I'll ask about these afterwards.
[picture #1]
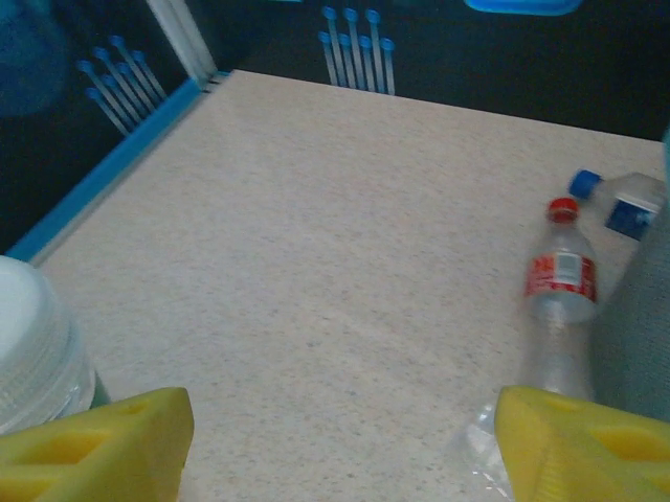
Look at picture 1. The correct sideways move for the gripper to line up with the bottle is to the right.
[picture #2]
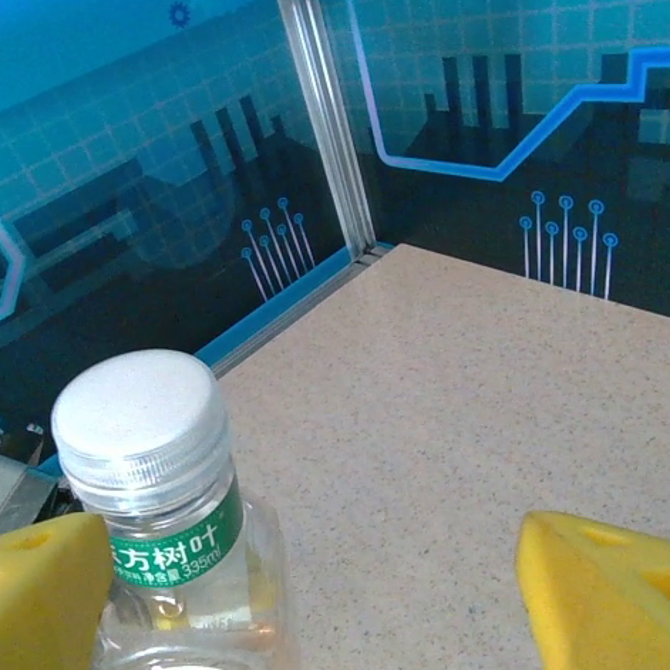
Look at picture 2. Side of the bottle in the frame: left.
